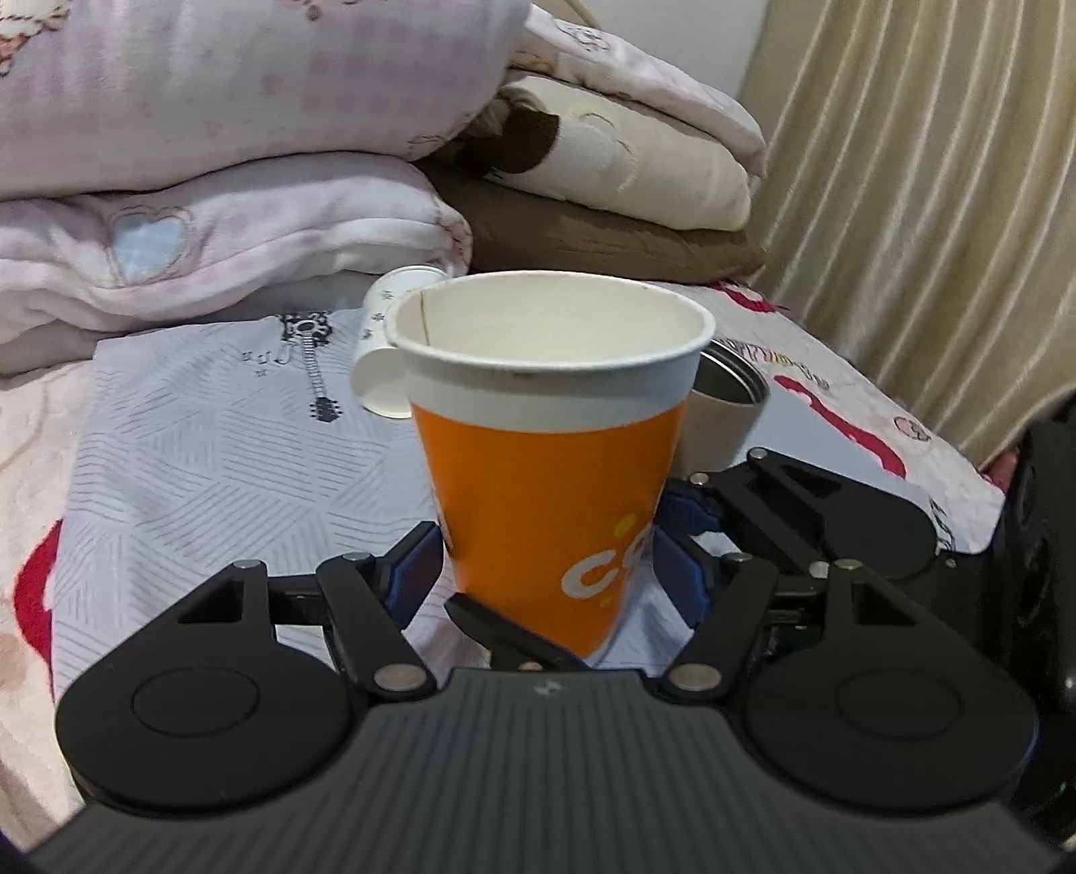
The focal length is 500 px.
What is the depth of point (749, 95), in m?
1.144
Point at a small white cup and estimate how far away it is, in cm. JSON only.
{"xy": [378, 362], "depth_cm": 26.1}
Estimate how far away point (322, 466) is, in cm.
23.9
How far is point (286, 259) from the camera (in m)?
0.301
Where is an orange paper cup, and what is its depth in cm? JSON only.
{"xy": [547, 386], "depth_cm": 9.8}
